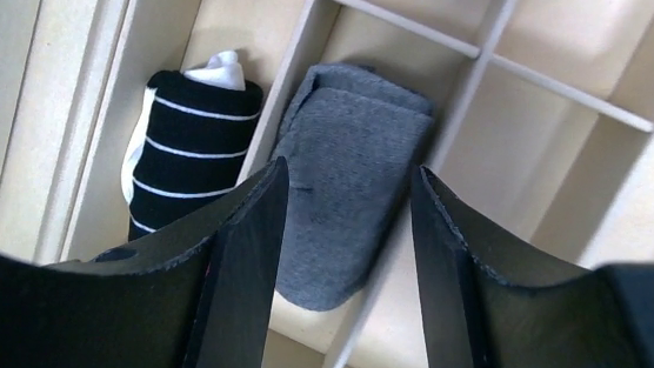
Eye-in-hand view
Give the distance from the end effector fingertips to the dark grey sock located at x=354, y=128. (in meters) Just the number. 0.016
